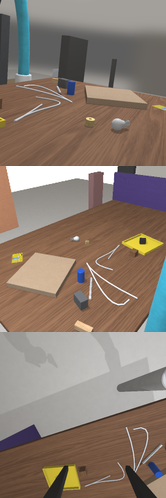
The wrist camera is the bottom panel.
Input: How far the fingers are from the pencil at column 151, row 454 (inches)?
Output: My estimate: 16.3 inches.
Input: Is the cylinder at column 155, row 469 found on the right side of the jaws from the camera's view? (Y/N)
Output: Y
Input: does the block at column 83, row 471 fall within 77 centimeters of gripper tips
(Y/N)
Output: Y
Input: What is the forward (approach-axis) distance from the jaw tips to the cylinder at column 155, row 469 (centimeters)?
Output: About 22.2 centimeters along the axis.
